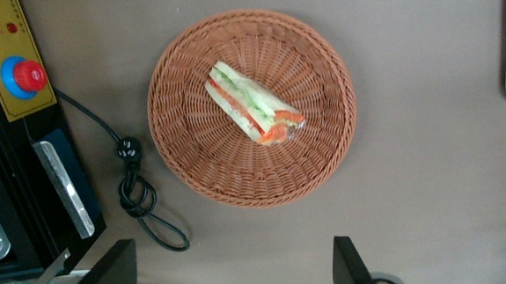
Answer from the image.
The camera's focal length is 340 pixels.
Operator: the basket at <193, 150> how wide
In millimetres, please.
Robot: approximately 295 millimetres
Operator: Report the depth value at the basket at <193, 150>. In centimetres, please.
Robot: approximately 53.0 centimetres
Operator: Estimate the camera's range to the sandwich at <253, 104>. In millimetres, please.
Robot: approximately 434 millimetres
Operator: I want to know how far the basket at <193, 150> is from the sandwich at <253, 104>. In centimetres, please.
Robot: approximately 15.7 centimetres
